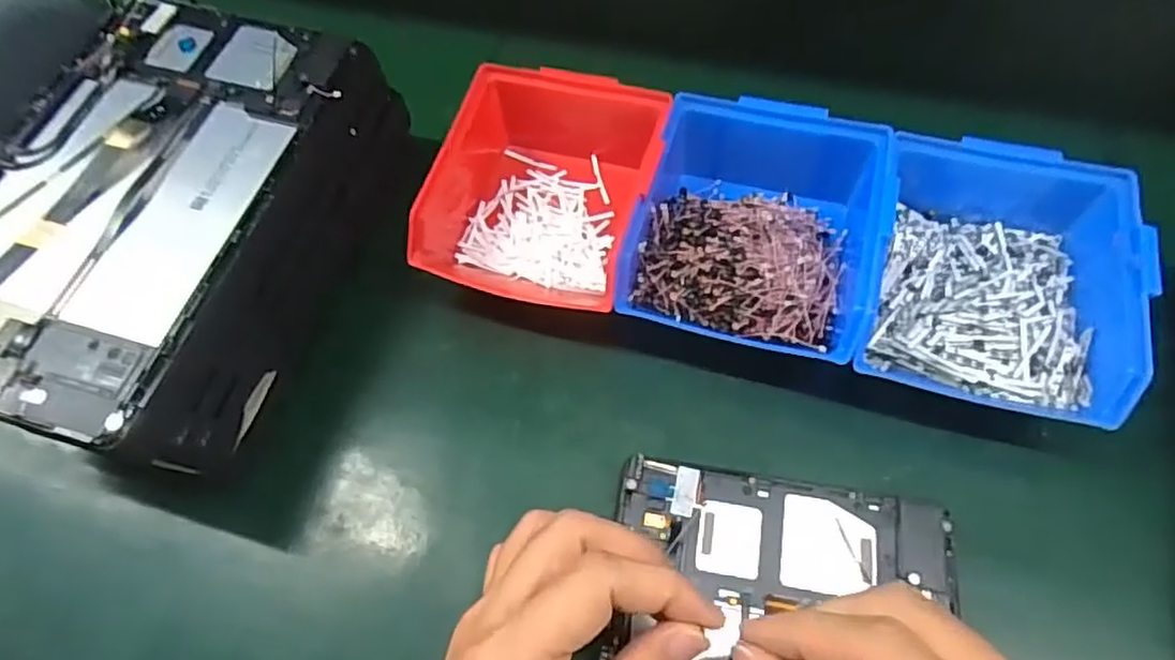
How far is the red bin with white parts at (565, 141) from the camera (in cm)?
41.0
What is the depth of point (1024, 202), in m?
0.331
